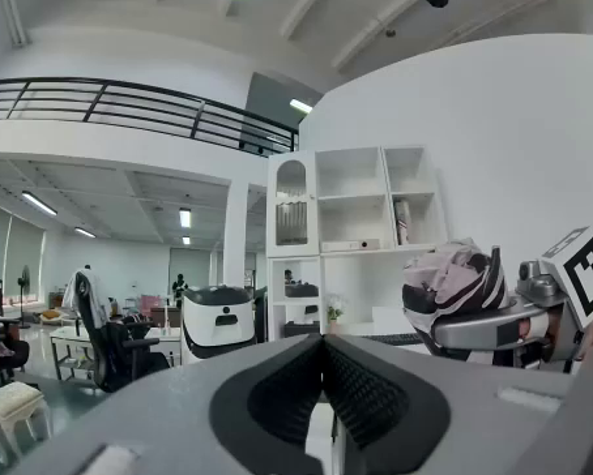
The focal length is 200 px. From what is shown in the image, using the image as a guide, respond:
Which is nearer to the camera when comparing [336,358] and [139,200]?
[336,358]

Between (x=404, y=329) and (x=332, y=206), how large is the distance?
86.3cm

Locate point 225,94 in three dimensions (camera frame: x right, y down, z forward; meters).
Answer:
(-1.164, -2.258, 2.688)

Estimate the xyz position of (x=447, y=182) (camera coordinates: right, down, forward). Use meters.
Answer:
(0.863, -0.329, 0.931)

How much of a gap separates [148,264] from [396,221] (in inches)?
230.18

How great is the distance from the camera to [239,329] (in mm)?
1394

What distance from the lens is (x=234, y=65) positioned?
110.08 inches

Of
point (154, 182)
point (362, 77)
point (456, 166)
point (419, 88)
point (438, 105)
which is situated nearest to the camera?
point (456, 166)

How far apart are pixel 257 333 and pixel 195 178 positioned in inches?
75.76

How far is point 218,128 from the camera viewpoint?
8.398 ft

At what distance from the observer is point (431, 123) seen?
1053mm

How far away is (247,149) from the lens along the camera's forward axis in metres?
2.791

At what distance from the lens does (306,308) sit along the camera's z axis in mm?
1735

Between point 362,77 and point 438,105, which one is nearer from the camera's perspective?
point 438,105

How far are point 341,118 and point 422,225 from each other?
5.358 feet

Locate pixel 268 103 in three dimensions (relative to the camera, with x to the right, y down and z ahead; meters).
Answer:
(-0.610, -2.709, 3.577)

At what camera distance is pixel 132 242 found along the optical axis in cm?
449.8

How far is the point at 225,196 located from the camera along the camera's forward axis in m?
3.205

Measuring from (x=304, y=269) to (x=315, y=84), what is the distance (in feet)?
12.294

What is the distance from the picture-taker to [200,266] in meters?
5.080

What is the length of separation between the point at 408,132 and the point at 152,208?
157.86 inches

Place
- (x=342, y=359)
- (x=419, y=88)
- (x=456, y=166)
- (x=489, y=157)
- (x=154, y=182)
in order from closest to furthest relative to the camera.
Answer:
1. (x=342, y=359)
2. (x=489, y=157)
3. (x=456, y=166)
4. (x=419, y=88)
5. (x=154, y=182)

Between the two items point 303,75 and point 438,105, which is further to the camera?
point 303,75
